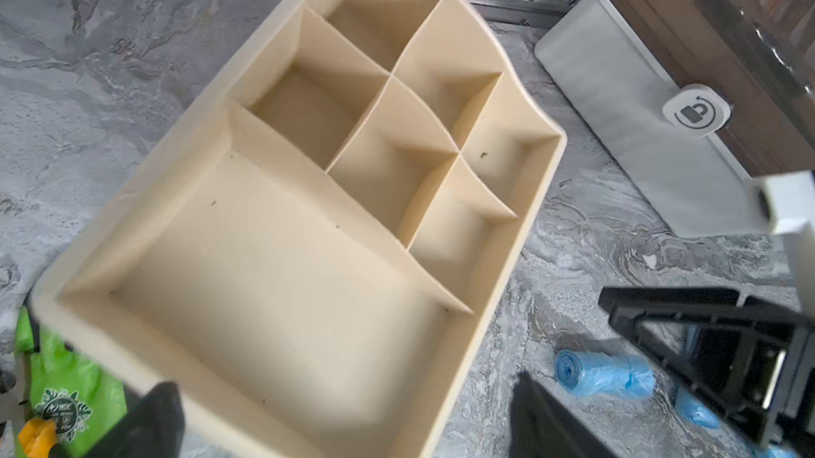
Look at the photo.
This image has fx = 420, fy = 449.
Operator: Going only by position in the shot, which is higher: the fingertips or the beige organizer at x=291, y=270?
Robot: the beige organizer at x=291, y=270
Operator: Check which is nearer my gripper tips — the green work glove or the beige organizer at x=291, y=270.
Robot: beige organizer
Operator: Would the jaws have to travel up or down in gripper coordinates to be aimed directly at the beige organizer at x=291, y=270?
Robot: down
